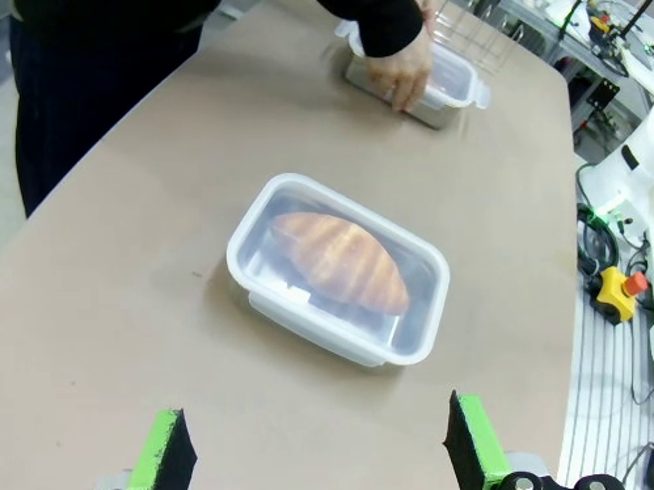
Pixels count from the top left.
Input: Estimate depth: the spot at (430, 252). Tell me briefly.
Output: Along the camera's viewing axis, the spot at (430, 252) is 44.7 cm out.
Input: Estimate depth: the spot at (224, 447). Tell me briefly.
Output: Along the camera's viewing axis, the spot at (224, 447) is 34.6 cm out.
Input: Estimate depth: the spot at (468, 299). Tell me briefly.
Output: Along the camera's viewing axis, the spot at (468, 299) is 51.4 cm out.
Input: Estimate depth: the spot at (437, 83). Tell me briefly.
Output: Along the camera's viewing axis, the spot at (437, 83) is 66.7 cm out.
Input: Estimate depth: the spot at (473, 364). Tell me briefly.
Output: Along the camera's viewing axis, the spot at (473, 364) is 46.9 cm out.
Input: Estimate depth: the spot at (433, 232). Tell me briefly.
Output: Along the camera's viewing axis, the spot at (433, 232) is 54.9 cm out.
